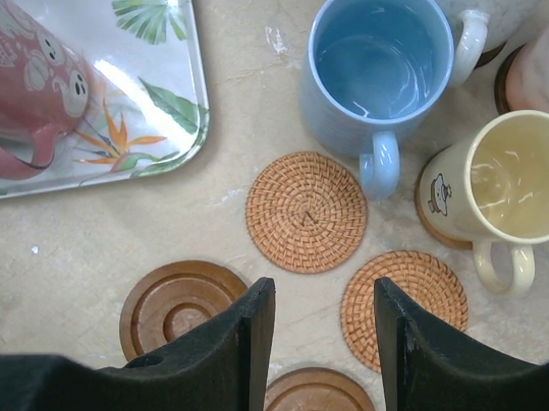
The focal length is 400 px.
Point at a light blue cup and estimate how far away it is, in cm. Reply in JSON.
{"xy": [380, 48], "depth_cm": 31.7}
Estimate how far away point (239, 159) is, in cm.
32.9
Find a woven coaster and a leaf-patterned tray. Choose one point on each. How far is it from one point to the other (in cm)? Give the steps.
Woven coaster: pixel (306, 206), depth ≈ 32.7 cm
Leaf-patterned tray: pixel (145, 124), depth ≈ 32.0 cm
Difference in the image plane ≈ 14.5 cm
Depth difference = 32.7 − 32.0 = 0.7 cm
Straight-line distance = √(difference in the image plane² + depth difference²) = √(14.5² + 0.7²) = 14.5 cm
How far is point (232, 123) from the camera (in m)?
0.328
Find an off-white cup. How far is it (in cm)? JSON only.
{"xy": [511, 183], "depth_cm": 32.4}
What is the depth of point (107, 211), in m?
0.323
